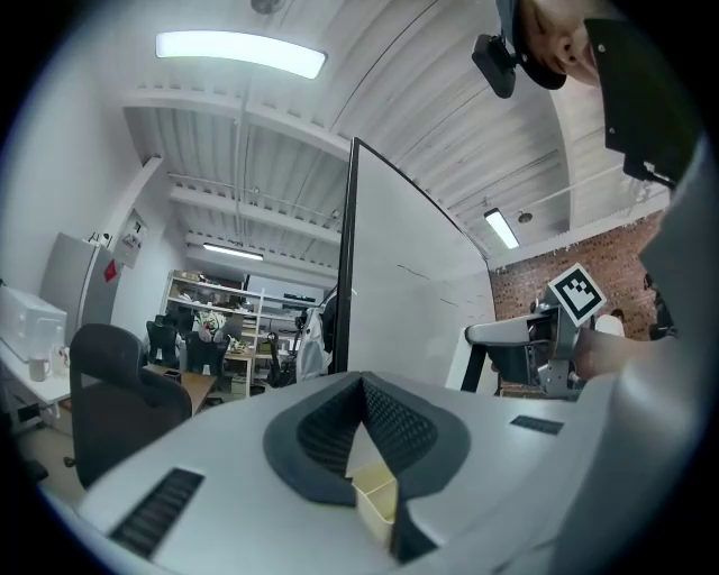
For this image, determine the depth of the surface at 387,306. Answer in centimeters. 32.8 centimeters
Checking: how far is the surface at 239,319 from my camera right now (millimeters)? 2904 millimeters
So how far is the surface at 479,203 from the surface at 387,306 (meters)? 2.899 meters
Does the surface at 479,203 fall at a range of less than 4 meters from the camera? yes
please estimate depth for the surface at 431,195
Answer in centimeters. 218.4 centimeters
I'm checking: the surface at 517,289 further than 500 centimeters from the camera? no
